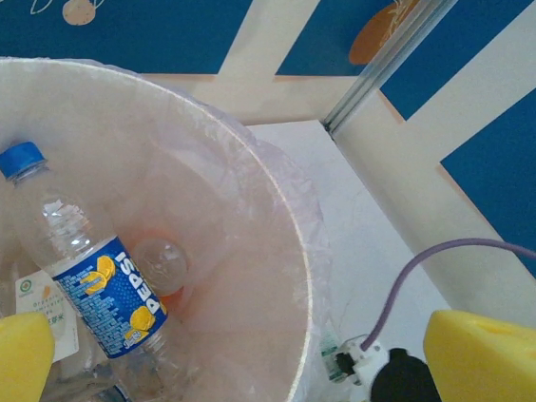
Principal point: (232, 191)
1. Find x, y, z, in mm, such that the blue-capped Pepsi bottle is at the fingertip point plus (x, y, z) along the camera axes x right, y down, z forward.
(-102, 29, 177)
